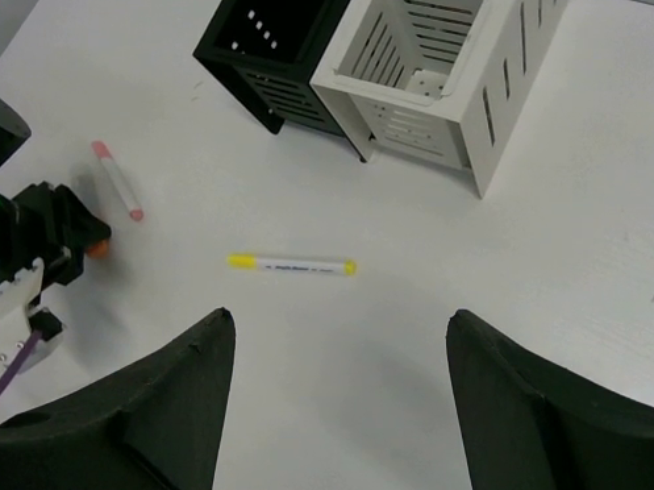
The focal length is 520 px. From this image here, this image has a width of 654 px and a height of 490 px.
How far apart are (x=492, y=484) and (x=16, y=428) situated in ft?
0.281

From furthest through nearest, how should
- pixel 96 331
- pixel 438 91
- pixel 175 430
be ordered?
pixel 96 331 > pixel 438 91 > pixel 175 430

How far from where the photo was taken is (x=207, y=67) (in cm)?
40.5

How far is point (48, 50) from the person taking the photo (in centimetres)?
68.6

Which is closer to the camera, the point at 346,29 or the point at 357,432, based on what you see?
the point at 346,29

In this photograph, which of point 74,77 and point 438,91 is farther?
point 74,77

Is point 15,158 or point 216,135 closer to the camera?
point 216,135

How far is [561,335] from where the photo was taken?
1.179 feet

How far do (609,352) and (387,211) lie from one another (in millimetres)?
199

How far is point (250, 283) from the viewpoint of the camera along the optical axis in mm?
469

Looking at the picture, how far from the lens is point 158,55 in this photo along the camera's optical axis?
60.2 cm

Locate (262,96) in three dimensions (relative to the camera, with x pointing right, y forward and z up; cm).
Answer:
(-5.4, 44.3, 12.6)

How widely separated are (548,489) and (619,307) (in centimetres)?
32.3

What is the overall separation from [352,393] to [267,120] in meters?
0.258

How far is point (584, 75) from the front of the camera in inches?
15.93

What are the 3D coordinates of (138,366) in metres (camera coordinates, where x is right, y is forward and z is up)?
(-0.037, 0.102, -0.024)

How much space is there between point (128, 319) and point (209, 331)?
423mm

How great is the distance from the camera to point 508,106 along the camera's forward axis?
378 millimetres

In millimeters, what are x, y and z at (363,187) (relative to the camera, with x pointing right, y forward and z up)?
(32, 453, 50)

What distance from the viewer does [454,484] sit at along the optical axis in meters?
0.359

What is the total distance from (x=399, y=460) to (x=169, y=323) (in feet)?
0.804

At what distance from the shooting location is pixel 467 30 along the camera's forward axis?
0.353m

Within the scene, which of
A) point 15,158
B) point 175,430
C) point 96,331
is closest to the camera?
point 175,430
